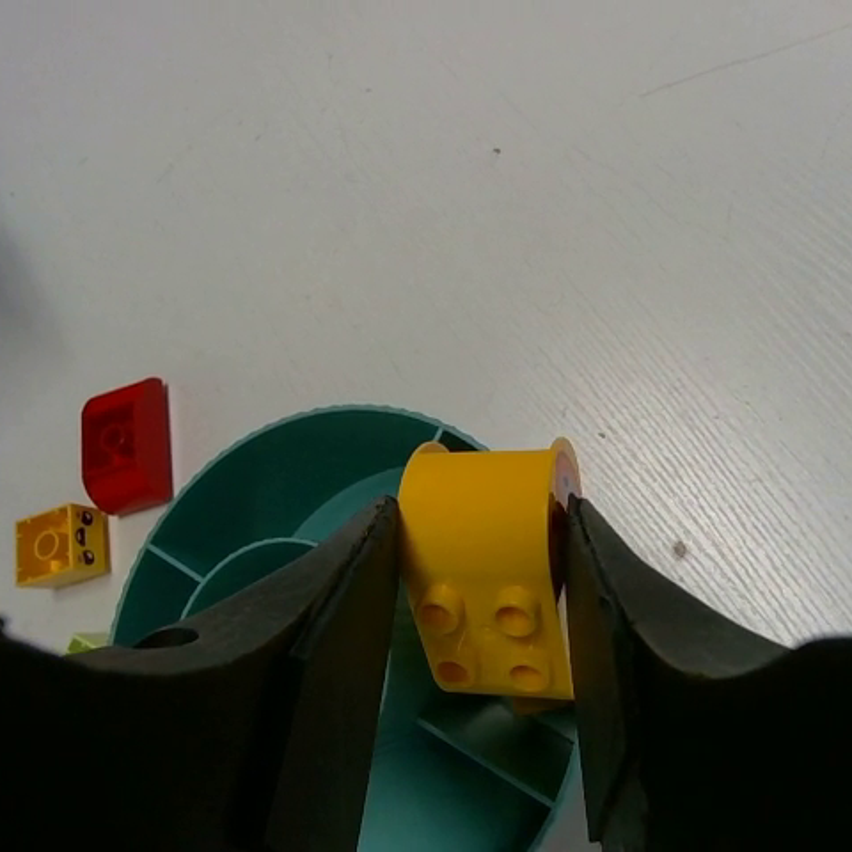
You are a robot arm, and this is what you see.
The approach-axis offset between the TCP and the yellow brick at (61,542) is 80 mm.
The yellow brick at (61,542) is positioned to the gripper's left.
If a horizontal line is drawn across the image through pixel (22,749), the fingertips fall above it.
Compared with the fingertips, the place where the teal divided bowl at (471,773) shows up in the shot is lower.
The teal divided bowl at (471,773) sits 80 mm from the gripper's fingertips.
